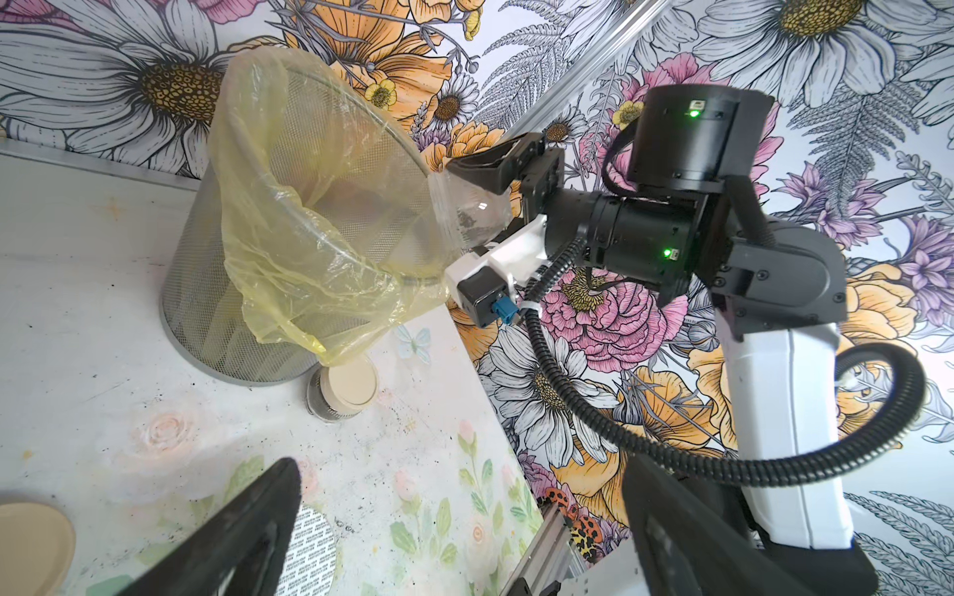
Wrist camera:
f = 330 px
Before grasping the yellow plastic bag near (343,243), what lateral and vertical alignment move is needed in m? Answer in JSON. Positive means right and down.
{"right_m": -0.092, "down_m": -0.004}
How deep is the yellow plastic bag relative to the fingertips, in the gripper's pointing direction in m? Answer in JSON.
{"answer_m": 0.174}
